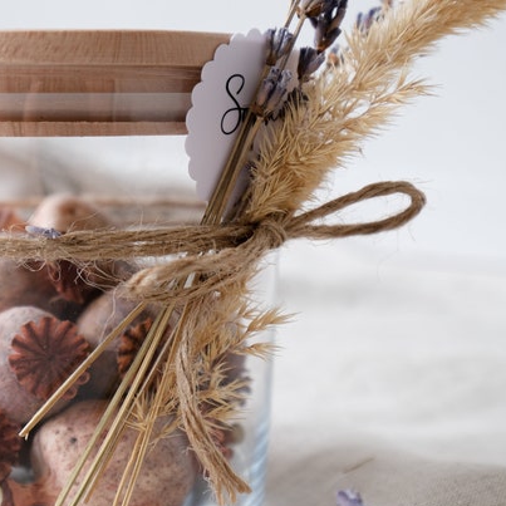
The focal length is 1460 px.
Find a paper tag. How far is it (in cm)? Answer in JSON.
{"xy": [222, 107], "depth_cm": 33.7}
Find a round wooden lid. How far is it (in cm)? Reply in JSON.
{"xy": [24, 49], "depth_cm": 32.3}
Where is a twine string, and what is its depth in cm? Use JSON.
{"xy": [111, 242], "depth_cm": 33.0}
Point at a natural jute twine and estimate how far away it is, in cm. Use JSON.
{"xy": [157, 283], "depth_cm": 32.2}
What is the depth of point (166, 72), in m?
0.333
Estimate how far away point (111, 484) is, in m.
0.343
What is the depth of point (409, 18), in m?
0.323
